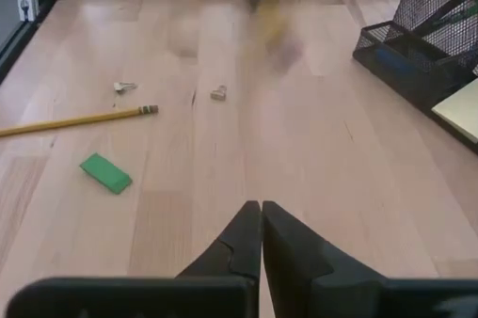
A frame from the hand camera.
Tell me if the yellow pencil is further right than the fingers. Nope
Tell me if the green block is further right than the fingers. Nope
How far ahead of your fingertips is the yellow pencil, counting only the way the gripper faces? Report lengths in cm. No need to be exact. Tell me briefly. 24 cm from the fingertips.
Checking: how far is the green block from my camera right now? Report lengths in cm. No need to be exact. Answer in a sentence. The green block sits about 28 cm away.
